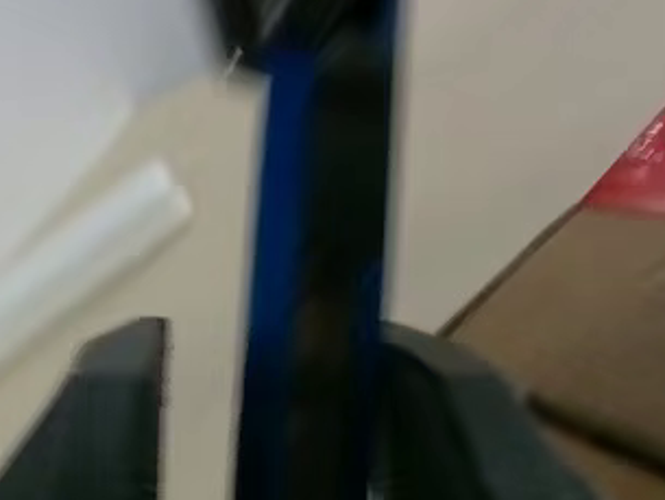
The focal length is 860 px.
From the lens, pixel 308,363 is about 89 millimeters away.
A straight line from pixel 160,101 to pixel 310,295 would be 769 millimeters long.
Pixel 520,448 has a depth from the camera of 74 millimeters.
